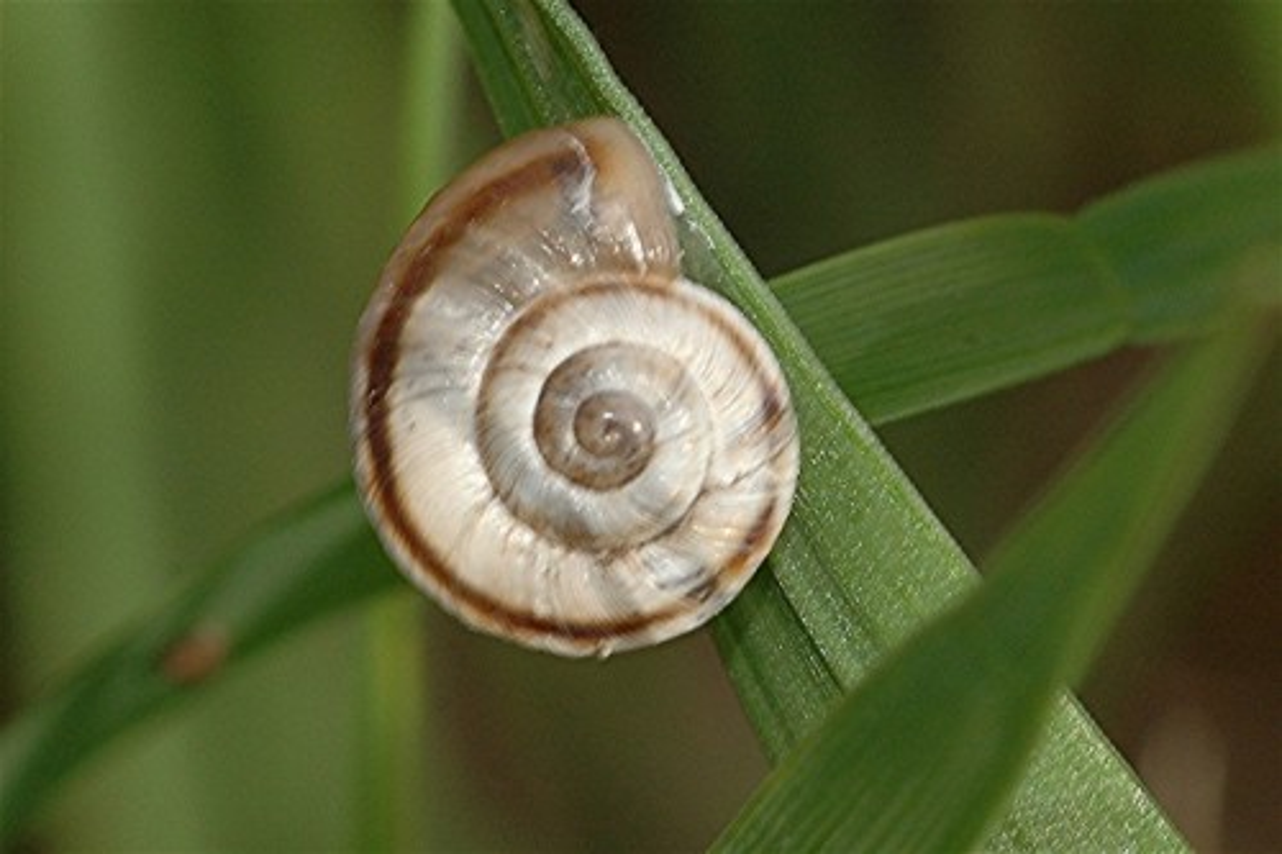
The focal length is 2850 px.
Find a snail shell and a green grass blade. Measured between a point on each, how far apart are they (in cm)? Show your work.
Snail shell: pixel (567, 406), depth ≈ 8.5 cm
Green grass blade: pixel (1006, 652), depth ≈ 6.5 cm
Gap in the image plane ≈ 1.2 cm
Depth gap = 8.5 - 6.5 = 2.0 cm
Straight-line distance = sqrt(gap in the image plane^2 + depth gap^2) = sqrt(1.2^2 + 2.0^2) = 2.3 cm
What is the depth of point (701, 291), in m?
0.083
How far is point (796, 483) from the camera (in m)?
0.080
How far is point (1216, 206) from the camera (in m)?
0.088
